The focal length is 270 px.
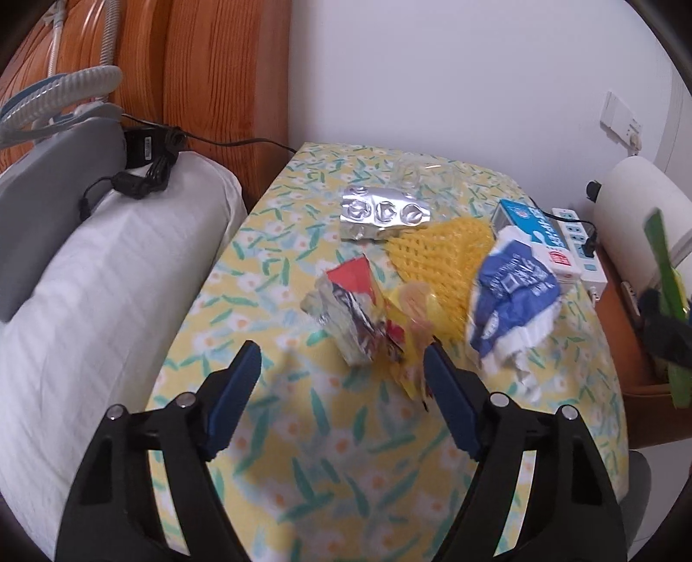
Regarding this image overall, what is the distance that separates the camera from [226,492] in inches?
3.70

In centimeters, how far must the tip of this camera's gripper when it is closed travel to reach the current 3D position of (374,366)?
3.6

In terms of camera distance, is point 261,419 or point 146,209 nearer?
point 261,419

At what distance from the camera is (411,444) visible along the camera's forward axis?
0.402 feet

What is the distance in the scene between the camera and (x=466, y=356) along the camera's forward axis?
0.161 metres

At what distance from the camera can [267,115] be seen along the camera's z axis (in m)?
0.297

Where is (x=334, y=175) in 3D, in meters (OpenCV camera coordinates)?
(-0.009, -0.133, 0.316)

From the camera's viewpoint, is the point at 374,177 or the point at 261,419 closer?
the point at 261,419

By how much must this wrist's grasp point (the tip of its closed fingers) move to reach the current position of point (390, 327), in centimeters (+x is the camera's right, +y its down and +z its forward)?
(2.7, -1.0, 0.9)

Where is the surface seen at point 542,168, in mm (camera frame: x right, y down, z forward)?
(412, -231, 392)

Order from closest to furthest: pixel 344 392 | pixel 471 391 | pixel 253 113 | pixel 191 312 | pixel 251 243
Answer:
pixel 471 391
pixel 344 392
pixel 191 312
pixel 251 243
pixel 253 113

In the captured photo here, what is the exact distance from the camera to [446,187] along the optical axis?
0.326 metres

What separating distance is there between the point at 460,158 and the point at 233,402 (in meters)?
0.500

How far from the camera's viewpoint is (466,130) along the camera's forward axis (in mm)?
379

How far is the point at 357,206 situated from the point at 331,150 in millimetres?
216

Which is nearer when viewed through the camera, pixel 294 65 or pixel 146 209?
pixel 146 209

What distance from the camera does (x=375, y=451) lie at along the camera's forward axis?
119mm

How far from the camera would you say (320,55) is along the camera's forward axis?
1.020ft

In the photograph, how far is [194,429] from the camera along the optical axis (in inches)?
2.39

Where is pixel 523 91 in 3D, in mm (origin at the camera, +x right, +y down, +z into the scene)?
(327, -340, 298)

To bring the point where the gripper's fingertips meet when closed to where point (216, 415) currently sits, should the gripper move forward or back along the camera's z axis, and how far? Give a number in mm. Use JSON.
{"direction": "back", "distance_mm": 64}

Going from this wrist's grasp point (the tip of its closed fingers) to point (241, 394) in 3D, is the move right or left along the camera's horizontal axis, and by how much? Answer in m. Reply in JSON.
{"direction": "left", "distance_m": 0.037}

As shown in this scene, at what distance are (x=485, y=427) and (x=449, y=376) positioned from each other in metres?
0.026

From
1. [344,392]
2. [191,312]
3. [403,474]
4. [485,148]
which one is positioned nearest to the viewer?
[403,474]

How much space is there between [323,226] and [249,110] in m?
0.173

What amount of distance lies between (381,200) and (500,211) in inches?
5.43

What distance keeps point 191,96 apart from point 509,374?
1.414 ft
